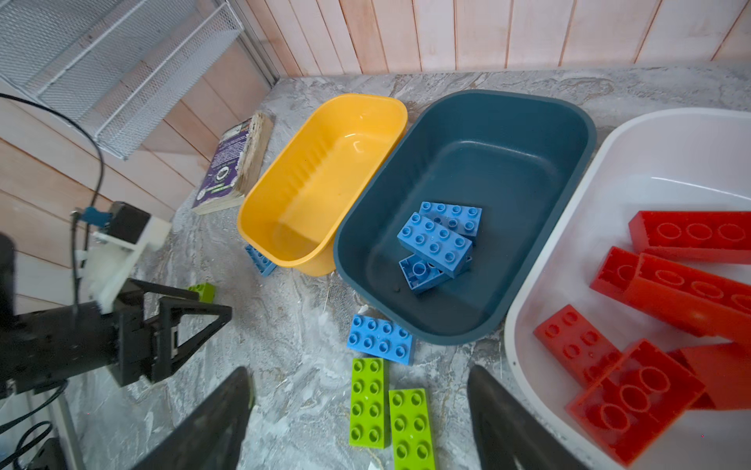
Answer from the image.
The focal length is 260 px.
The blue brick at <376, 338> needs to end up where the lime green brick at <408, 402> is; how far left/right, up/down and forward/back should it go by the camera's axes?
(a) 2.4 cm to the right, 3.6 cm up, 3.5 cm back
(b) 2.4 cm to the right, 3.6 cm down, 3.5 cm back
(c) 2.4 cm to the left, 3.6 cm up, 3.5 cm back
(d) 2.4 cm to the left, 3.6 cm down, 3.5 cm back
(b) 2.4 cm to the right, 3.6 cm down, 3.5 cm back
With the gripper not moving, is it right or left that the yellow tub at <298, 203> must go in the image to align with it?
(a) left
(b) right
(b) right
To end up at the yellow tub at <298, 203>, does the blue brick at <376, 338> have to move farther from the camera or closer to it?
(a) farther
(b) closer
(a) farther
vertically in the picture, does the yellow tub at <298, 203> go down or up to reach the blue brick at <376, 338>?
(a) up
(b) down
(b) down
